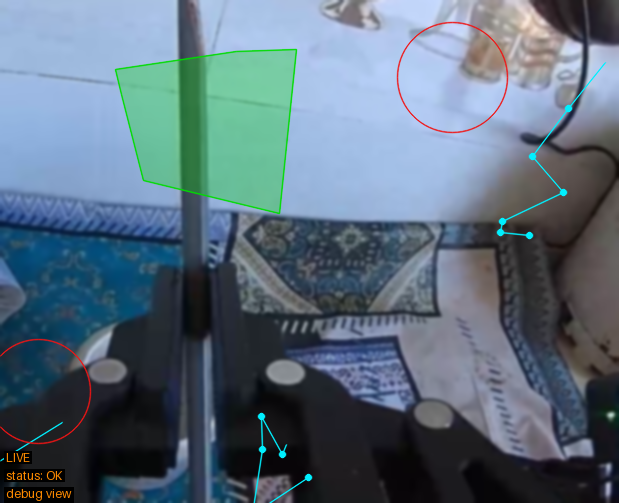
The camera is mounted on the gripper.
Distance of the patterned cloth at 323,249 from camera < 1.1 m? yes
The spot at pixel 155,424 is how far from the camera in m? around 0.076 m
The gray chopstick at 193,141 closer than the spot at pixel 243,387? no
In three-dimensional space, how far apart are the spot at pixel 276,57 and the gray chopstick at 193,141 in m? around 0.250 m
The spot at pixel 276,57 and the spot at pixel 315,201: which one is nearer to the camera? the spot at pixel 276,57
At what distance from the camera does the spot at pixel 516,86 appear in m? around 0.429 m
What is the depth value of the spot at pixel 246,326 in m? around 0.099 m
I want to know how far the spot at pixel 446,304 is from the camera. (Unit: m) around 0.543 m
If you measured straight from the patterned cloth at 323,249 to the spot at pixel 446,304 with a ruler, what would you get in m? around 0.173 m
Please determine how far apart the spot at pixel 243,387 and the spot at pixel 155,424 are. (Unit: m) around 0.016 m
